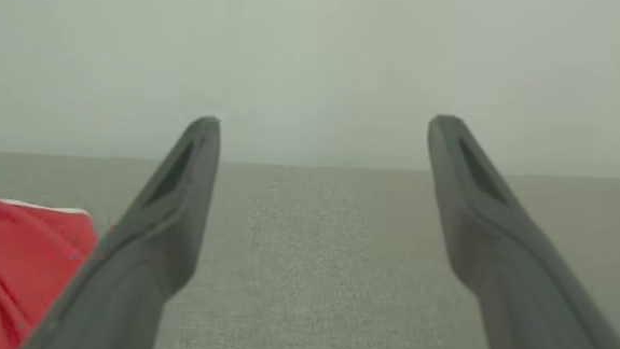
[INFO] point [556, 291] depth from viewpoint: 2.7 in.
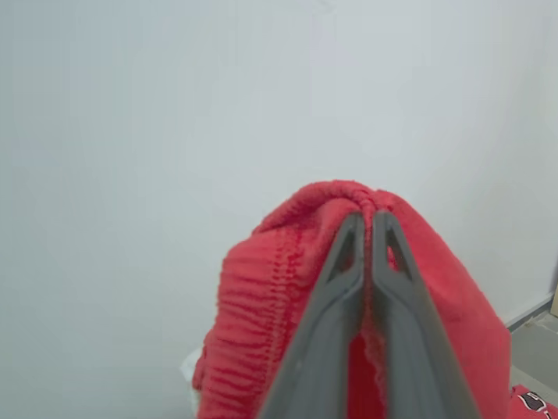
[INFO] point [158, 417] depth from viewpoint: 22.3 in.
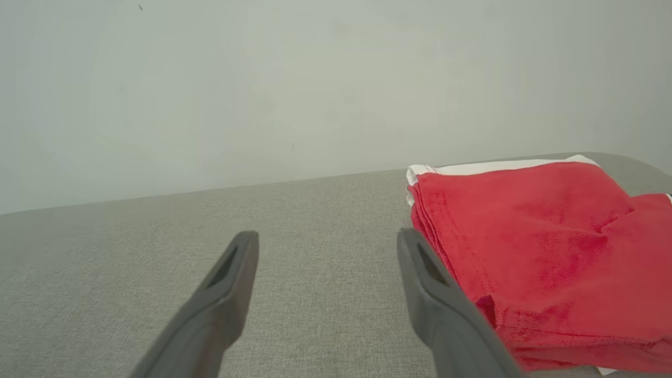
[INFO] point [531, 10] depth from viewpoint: 19.9 in.
